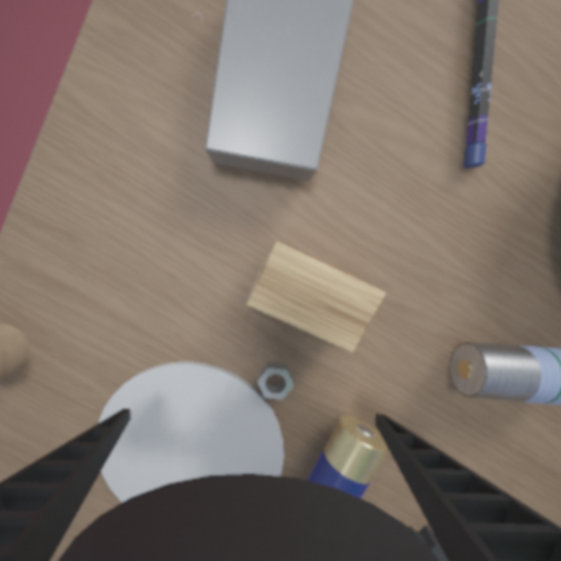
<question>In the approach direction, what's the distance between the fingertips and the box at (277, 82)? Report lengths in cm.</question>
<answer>approximately 2.6cm</answer>
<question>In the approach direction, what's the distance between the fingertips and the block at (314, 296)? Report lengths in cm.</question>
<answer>approximately 1.7cm</answer>
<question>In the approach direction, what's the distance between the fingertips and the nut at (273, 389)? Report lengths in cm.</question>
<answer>approximately 3.8cm</answer>
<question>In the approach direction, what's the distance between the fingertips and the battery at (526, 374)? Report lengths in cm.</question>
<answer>approximately 1.5cm</answer>
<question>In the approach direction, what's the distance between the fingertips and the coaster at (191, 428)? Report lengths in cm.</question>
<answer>approximately 3.7cm</answer>
